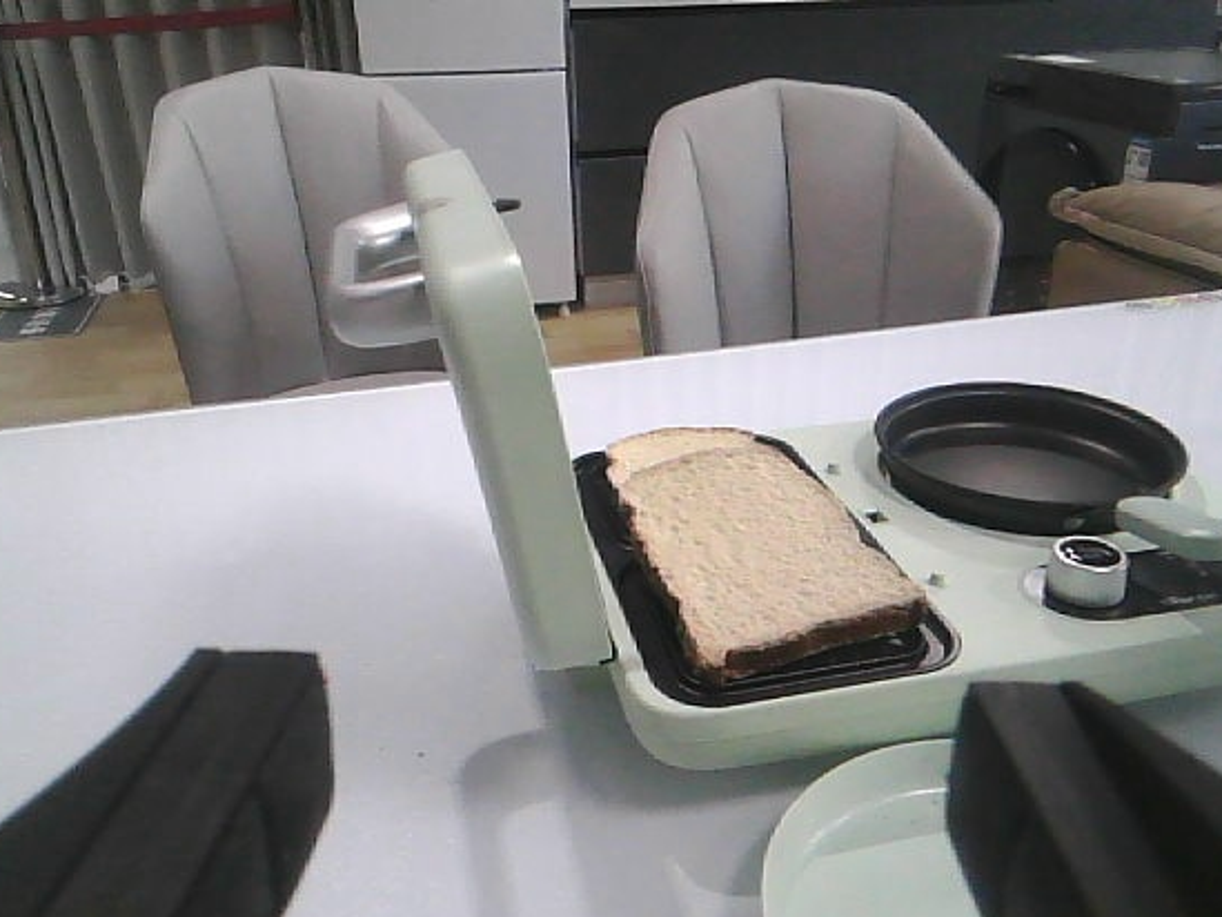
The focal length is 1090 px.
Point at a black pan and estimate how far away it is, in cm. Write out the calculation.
Pixel: (1022, 457)
Opposite edges: (880, 458), (1187, 458)
Size in pixels = 1187 - 880 = 307 px
True size ≈ 16.5 cm
Depth = focal length · true size / size in pixels = 1090 · 16.5 / 307 = 58.6 cm
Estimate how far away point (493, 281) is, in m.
0.327
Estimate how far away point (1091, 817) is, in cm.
8.7
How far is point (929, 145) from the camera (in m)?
1.403
